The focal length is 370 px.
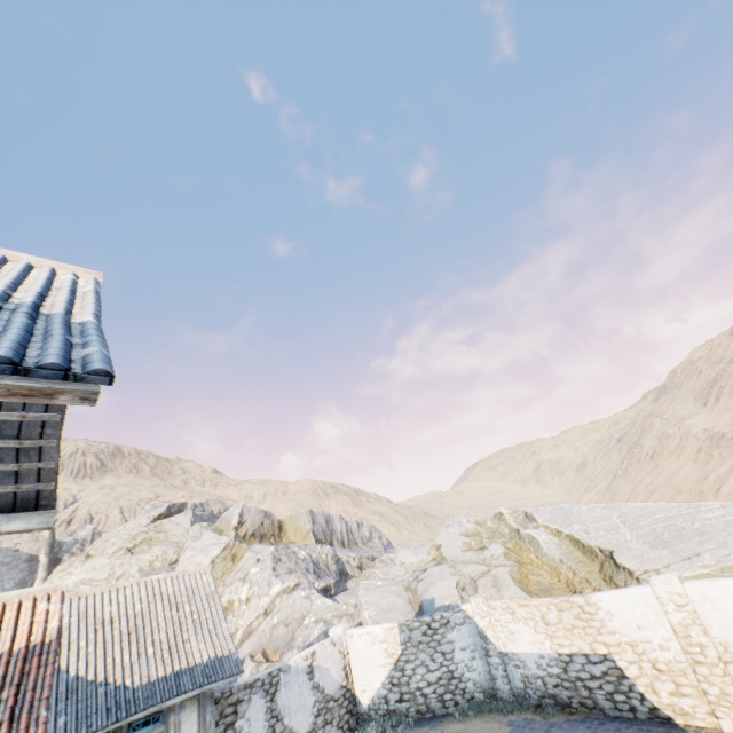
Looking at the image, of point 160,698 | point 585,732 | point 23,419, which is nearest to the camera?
point 23,419

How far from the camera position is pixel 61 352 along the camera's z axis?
2.63 m

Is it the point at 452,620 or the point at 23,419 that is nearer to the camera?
the point at 23,419

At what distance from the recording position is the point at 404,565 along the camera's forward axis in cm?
2528

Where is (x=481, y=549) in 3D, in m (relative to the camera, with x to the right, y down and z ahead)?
(6.62, 10.51, 21.08)

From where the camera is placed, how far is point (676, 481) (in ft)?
183

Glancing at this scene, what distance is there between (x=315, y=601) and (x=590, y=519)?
48.7ft

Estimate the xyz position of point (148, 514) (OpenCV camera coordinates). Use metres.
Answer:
(-24.69, 16.78, 41.47)

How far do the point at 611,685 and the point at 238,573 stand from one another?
26.5 m

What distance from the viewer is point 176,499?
7369 centimetres

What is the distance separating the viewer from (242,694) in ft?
35.8

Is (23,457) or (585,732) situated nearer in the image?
(23,457)

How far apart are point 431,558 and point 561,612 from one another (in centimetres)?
1417

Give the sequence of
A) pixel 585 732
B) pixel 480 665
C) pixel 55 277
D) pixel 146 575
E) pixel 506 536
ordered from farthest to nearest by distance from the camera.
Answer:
pixel 146 575, pixel 506 536, pixel 480 665, pixel 585 732, pixel 55 277

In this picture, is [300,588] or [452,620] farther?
[300,588]

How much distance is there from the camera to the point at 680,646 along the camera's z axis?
959 centimetres

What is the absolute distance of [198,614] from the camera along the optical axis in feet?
37.8

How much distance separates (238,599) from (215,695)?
48.4 ft

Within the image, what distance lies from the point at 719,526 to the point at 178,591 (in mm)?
18563

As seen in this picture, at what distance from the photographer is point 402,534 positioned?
6975 cm

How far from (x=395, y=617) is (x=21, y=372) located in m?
18.1

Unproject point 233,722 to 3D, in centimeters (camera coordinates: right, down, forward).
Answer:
(-379, 1011, 1042)

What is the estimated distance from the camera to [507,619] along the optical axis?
1316 cm
